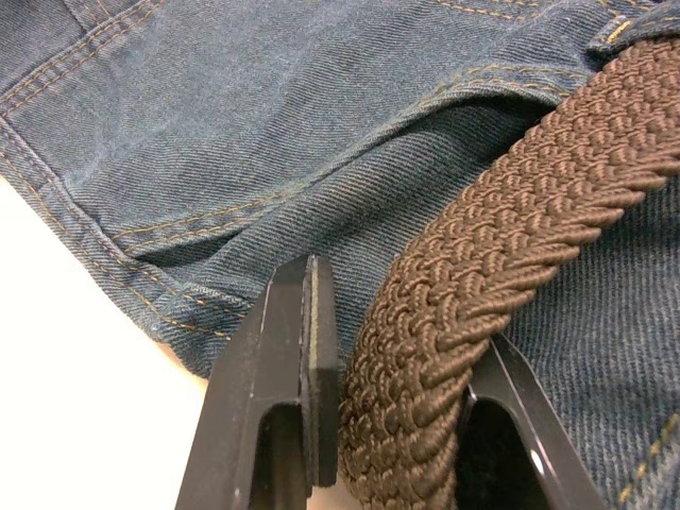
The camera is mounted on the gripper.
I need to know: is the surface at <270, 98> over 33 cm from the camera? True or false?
False

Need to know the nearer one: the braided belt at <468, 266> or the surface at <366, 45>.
The braided belt at <468, 266>

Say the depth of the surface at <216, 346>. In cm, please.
9.9 cm

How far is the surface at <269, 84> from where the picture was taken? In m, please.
0.146 m

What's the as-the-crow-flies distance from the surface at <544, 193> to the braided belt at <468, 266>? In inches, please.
0.7 in

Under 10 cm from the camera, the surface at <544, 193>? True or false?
True

